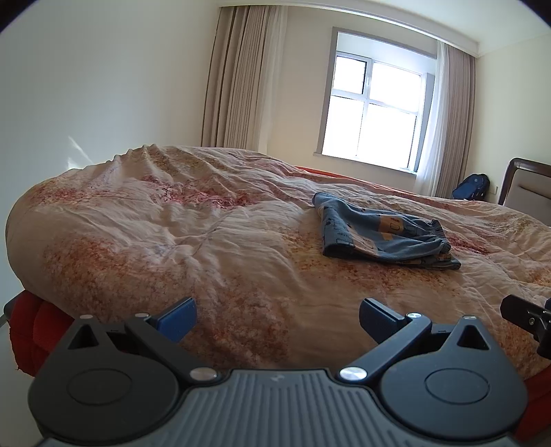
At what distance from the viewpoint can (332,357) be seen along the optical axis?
204 millimetres

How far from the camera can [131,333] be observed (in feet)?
0.253

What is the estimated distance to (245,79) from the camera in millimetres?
2442

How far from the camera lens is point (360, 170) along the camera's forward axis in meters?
2.806

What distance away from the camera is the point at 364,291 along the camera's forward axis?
0.259m

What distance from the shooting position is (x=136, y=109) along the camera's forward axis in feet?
4.898

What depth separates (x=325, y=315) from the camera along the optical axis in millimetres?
230

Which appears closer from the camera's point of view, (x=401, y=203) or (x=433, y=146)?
(x=401, y=203)

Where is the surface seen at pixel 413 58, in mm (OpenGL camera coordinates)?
(1760, 2359, -2369)

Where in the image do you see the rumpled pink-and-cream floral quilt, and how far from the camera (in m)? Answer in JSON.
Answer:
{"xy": [172, 240], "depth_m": 0.310}

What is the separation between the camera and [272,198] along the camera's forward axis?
1.670ft

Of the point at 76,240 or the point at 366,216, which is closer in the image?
the point at 76,240

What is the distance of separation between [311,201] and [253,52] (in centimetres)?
270.7

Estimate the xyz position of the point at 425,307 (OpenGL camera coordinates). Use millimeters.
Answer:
(159, -75, -238)

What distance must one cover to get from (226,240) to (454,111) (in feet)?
10.687

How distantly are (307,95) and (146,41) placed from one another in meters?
1.868

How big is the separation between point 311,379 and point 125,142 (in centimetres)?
194.1

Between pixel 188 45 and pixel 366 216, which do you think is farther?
pixel 188 45
